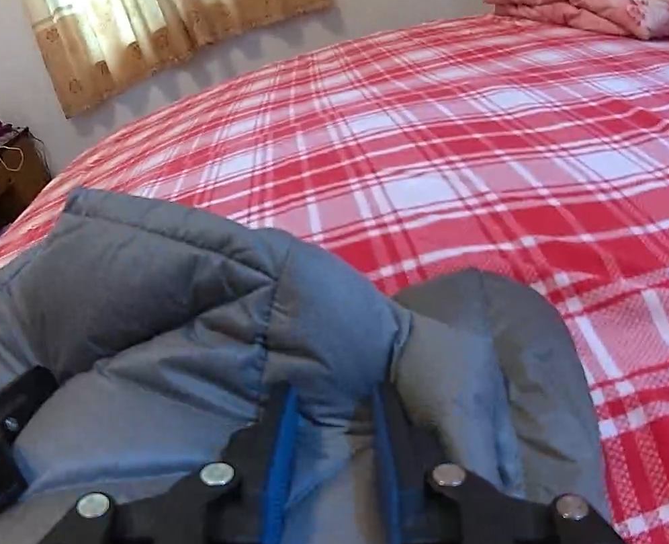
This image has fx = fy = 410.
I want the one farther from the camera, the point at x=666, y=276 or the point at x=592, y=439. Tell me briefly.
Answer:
The farther one is the point at x=666, y=276.
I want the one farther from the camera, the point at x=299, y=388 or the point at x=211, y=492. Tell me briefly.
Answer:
The farther one is the point at x=299, y=388.
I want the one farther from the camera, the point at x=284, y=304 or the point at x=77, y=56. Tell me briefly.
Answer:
The farther one is the point at x=77, y=56.
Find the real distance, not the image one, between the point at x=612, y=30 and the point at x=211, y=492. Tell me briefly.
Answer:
0.92 m or so.
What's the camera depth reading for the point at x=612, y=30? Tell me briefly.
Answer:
Approximately 0.57 m.
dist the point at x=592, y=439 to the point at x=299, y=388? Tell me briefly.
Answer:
~0.09 m
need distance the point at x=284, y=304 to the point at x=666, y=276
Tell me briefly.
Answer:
I'd say 0.19 m.
